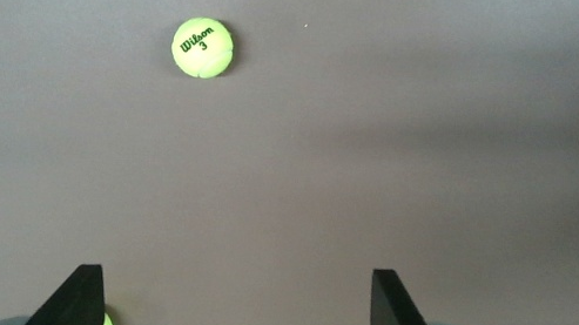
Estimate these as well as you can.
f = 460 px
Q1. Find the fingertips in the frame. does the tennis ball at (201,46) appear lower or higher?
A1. higher

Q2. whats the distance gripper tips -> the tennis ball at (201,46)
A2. 14.5 in

